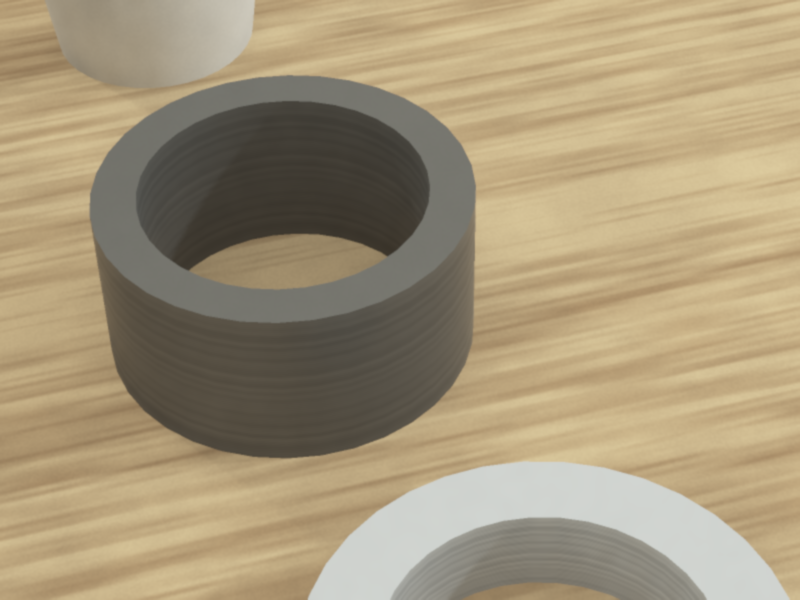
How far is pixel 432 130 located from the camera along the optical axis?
0.505 m

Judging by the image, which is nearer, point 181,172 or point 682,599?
point 682,599

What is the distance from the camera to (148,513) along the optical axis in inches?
18.56

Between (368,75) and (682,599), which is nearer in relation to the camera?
(682,599)

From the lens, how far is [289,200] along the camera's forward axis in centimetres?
54.0

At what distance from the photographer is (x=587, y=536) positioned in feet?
1.443

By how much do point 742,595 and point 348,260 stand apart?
169 millimetres

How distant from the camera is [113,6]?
22.66 inches

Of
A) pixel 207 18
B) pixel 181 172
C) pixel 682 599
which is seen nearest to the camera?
pixel 682 599

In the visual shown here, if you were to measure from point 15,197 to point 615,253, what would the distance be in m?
0.178

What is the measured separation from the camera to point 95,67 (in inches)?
23.63

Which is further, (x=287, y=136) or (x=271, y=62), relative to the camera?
(x=271, y=62)

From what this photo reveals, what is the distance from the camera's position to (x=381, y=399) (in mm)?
479

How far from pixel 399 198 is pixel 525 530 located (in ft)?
0.388

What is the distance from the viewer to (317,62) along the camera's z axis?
610 millimetres

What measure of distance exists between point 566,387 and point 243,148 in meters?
0.111

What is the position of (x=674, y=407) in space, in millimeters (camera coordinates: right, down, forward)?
(72, 28, 496)

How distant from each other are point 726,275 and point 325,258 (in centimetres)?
11.4

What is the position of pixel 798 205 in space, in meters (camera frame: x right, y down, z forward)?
(0.117, -0.028, 0.555)

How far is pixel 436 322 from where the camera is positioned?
478 mm

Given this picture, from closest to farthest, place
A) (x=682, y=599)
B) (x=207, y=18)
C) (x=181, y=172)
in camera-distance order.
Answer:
1. (x=682, y=599)
2. (x=181, y=172)
3. (x=207, y=18)

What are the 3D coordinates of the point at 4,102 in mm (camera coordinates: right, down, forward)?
(-125, -62, 597)

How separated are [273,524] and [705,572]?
0.109 meters
